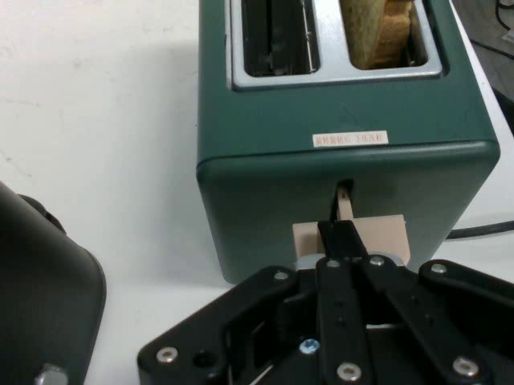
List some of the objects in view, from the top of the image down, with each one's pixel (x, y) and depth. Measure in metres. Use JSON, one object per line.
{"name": "bread slice", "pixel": [377, 31], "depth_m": 0.234}
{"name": "green toaster", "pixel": [287, 119], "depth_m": 0.204}

